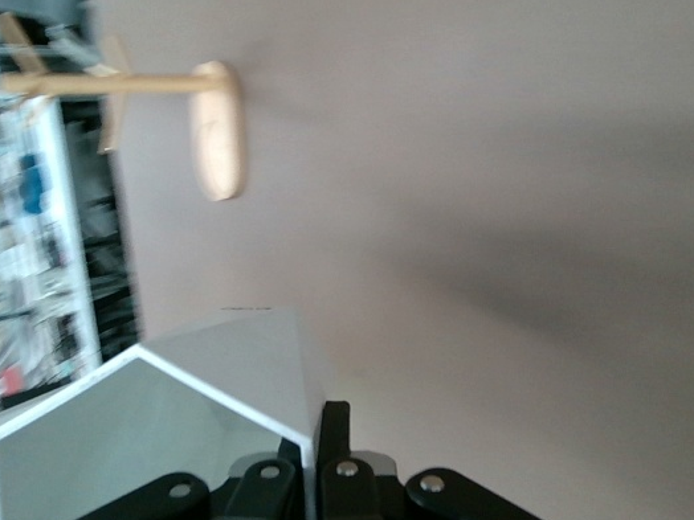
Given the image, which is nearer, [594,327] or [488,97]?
[594,327]

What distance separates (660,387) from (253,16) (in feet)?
2.074

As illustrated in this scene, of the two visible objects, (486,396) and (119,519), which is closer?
(119,519)

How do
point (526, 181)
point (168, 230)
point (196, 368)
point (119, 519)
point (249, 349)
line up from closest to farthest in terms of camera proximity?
point (119, 519), point (196, 368), point (249, 349), point (526, 181), point (168, 230)

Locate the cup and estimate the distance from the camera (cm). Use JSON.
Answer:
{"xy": [125, 438], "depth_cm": 16.7}

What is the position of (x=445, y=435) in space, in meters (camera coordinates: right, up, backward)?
(0.103, -0.184, -0.538)

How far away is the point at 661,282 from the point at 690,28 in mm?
154

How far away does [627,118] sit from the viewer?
1.058 feet

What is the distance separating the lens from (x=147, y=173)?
1.225 meters

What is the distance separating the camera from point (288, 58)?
0.635 meters

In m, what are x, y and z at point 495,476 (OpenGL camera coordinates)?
(0.141, -0.206, -0.488)

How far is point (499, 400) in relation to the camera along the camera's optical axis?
46.6 cm

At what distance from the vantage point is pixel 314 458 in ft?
0.426

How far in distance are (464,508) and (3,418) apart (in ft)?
0.428

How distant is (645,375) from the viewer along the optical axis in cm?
35.1

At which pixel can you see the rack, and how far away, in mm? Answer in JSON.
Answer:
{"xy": [199, 121], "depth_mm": 878}

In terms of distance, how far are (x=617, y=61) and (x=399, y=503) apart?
31.9 cm

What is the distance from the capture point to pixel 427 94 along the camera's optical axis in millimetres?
461

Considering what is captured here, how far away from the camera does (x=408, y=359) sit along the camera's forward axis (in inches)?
22.37
